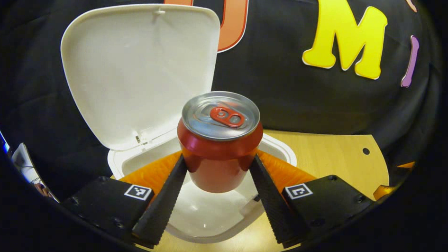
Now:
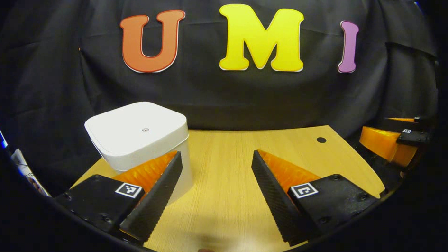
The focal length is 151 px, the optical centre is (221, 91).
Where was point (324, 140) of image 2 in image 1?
[368, 152]
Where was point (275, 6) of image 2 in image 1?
[364, 1]
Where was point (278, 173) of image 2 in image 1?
on the gripper
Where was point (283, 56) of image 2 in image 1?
[367, 60]
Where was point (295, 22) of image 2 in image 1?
[381, 24]
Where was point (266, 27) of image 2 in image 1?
[357, 23]
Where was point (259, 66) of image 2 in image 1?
[344, 67]
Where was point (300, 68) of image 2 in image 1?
[377, 76]
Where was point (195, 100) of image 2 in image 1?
[261, 97]
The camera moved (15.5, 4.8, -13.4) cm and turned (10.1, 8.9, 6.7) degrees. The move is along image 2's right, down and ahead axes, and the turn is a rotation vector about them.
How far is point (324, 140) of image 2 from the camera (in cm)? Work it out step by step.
In image 1: (368, 152)
Lens distortion: too large to triangulate
Estimated depth ~ 55.4 cm
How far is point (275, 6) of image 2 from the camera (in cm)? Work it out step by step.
In image 1: (364, 1)
Lens distortion: too large to triangulate
Estimated depth ~ 46.8 cm
